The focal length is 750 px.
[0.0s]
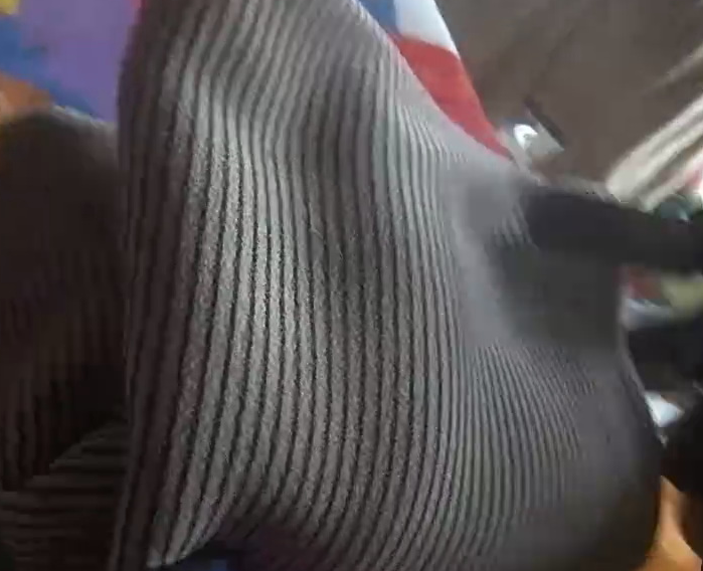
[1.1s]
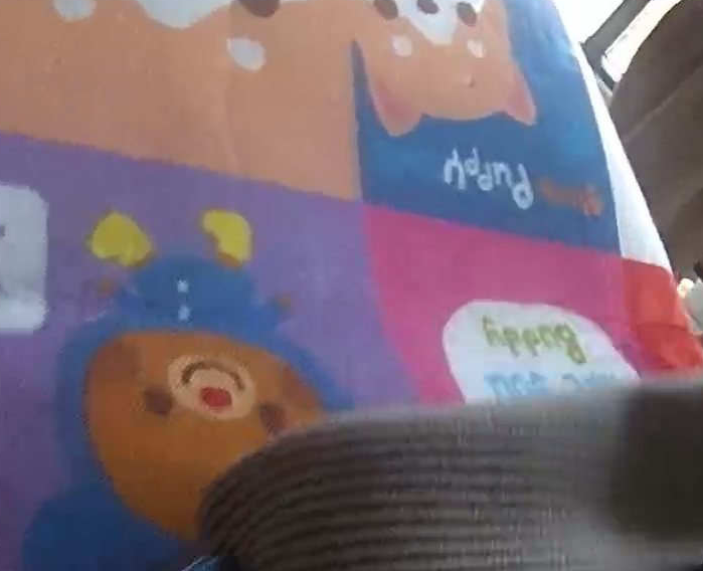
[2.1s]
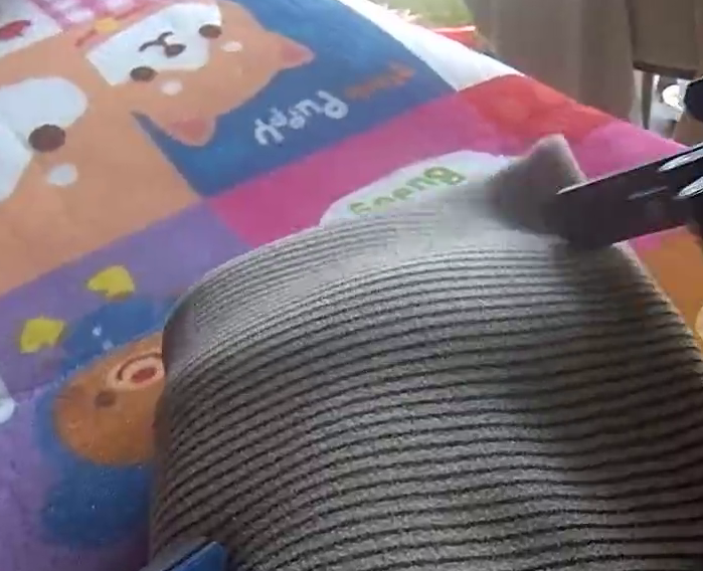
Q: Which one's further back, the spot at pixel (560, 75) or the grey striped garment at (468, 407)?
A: The spot at pixel (560, 75).
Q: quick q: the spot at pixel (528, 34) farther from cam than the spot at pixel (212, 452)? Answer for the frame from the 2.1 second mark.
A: Yes.
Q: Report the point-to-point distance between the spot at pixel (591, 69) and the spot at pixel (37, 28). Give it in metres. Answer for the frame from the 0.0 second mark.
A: 0.992 m.
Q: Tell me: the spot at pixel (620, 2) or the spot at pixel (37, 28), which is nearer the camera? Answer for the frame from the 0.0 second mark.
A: The spot at pixel (37, 28).
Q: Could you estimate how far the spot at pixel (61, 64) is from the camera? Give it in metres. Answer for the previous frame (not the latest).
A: 0.250 m.
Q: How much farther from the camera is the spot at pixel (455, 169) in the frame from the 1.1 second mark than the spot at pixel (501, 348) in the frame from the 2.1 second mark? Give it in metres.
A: 0.214 m.
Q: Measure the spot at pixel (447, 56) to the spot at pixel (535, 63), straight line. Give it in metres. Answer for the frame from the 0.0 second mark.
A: 0.727 m.
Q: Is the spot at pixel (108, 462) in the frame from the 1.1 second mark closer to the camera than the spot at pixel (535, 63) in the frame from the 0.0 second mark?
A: Yes.
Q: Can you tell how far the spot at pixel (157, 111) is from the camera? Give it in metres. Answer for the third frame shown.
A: 0.438 m.
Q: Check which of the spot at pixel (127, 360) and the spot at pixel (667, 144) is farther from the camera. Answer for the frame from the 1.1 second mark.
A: The spot at pixel (667, 144).
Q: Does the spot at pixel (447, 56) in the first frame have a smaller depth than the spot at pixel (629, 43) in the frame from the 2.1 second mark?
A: Yes.
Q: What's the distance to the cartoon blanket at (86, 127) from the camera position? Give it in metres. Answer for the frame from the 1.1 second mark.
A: 0.249 m.
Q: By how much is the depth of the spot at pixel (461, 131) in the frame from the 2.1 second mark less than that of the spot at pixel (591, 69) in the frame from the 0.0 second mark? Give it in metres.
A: 0.642 m.
